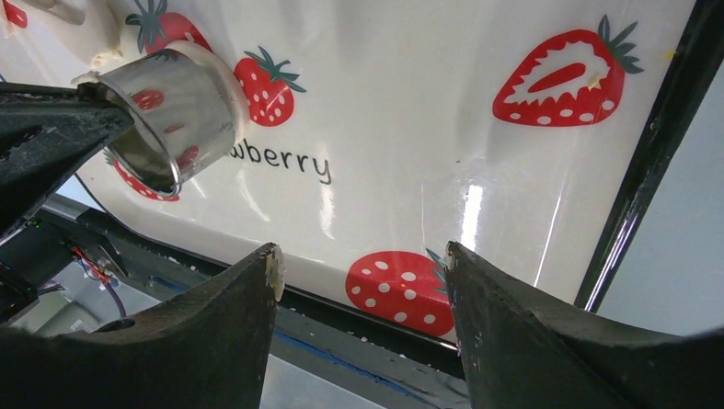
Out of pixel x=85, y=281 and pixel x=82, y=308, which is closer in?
pixel x=85, y=281

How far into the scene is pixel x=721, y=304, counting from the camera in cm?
14.8

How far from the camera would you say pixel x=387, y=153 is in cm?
17.0

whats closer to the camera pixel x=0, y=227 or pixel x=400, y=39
pixel x=400, y=39

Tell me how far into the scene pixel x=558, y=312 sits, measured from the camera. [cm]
8.1

